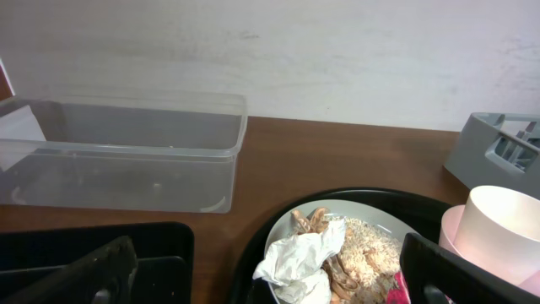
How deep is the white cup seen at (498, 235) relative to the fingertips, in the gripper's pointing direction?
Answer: About 0.110 metres along the axis.
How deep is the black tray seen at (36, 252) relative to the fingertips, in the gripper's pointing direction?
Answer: About 0.113 metres along the axis.
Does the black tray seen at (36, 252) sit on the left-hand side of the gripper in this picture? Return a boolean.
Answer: True
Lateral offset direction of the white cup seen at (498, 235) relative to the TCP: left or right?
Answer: Right, no doubt.
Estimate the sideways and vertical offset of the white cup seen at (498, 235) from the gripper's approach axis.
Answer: The gripper should go 0.198 metres to the right and 0.096 metres down.
